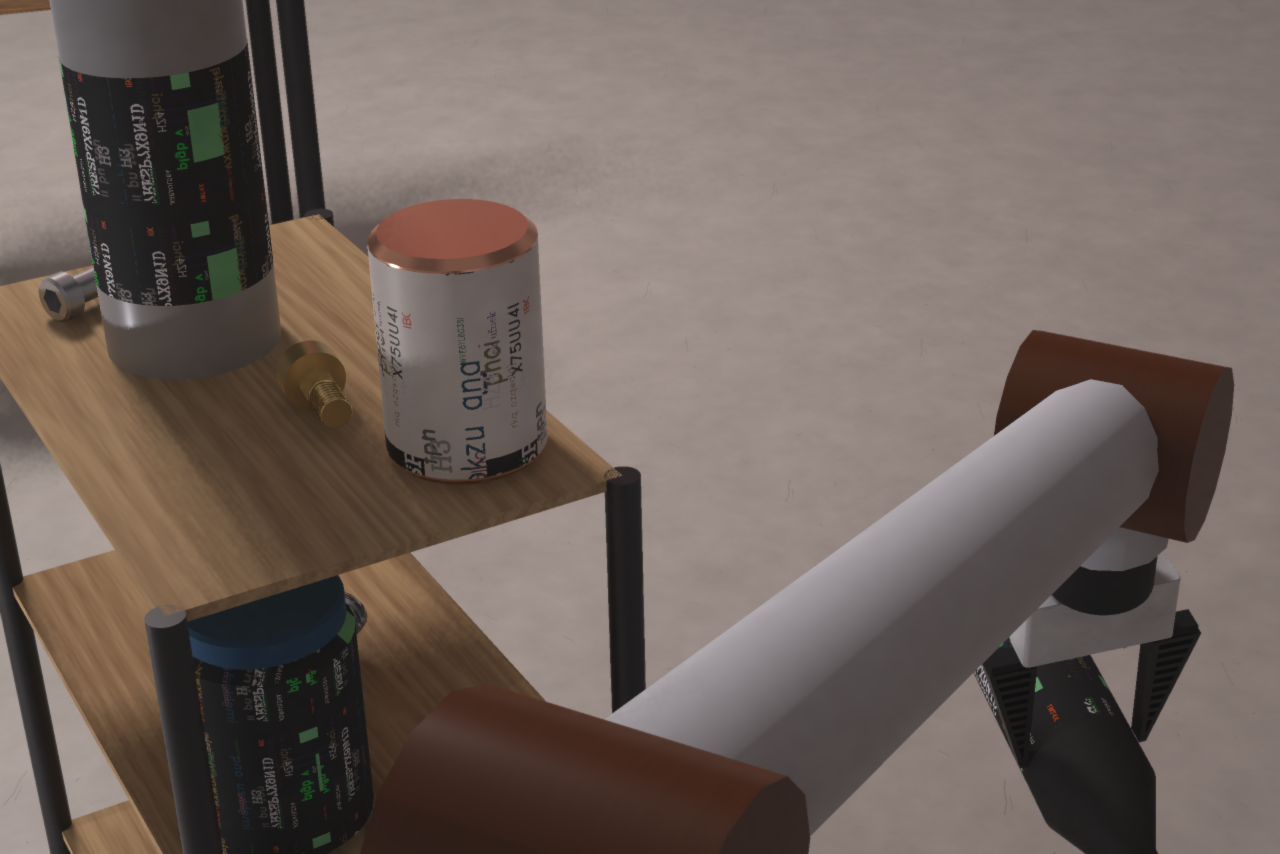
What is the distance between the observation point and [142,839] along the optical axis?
4.089ft

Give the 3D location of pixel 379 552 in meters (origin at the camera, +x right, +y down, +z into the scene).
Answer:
(-0.110, 0.053, 0.853)

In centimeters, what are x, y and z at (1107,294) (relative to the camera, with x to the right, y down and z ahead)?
(54.5, -15.4, 234.6)

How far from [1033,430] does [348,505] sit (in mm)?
347

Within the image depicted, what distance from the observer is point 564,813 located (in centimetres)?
59.7

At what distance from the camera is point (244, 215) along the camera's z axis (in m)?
0.977

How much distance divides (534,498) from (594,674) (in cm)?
83.9

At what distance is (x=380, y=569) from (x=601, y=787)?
1.944 ft

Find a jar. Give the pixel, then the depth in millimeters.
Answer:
(285, 721), 905 millimeters

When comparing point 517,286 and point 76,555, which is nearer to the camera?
point 517,286

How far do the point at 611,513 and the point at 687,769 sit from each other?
0.307 meters

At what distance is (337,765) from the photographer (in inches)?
36.75

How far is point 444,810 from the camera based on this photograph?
1.990 feet

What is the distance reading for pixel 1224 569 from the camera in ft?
6.003

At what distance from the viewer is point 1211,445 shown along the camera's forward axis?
1.112 metres

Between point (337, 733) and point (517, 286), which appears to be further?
point (337, 733)

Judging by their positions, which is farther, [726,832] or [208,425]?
[208,425]

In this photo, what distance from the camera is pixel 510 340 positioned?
0.871 metres
